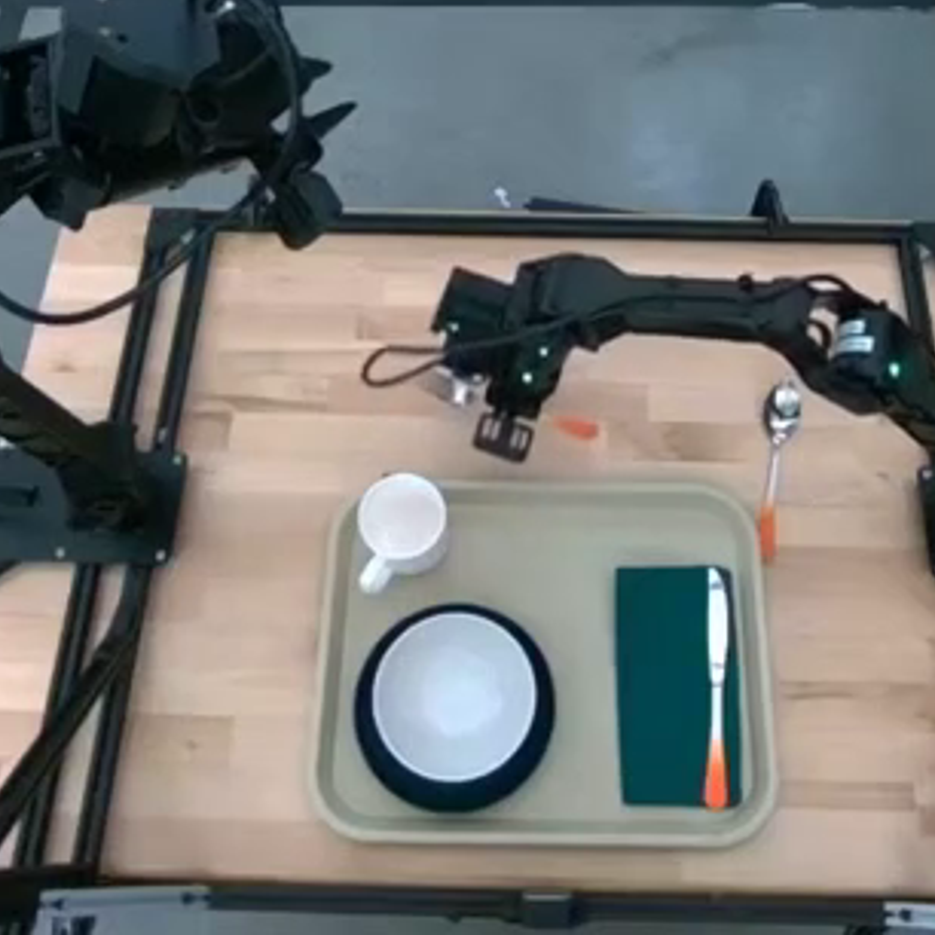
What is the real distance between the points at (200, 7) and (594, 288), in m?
0.381
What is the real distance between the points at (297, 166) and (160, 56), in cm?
14.3
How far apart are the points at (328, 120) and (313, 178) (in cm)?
6.9
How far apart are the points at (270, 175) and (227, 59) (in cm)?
8.4
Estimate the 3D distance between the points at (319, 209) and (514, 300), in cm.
27.5
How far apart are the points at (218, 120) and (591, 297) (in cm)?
34.2
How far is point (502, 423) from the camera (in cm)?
94.9
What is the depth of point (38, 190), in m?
0.559
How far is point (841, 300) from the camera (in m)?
0.799
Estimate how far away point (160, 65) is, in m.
0.484
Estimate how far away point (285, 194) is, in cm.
61.7
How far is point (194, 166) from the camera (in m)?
0.585
